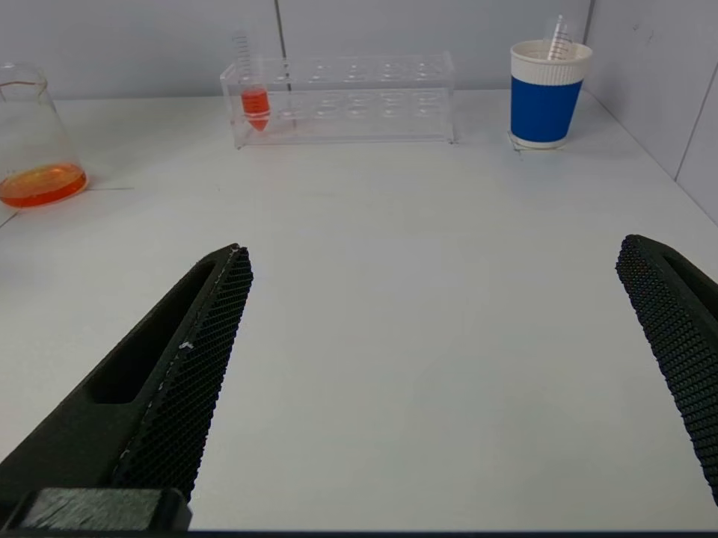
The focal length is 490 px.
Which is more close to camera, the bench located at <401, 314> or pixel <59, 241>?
the bench located at <401, 314>
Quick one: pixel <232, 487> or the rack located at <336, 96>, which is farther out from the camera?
the rack located at <336, 96>
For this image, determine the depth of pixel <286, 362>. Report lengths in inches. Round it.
11 inches
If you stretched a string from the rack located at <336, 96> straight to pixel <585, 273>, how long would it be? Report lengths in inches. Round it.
16 inches
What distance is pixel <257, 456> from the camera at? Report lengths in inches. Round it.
9 inches
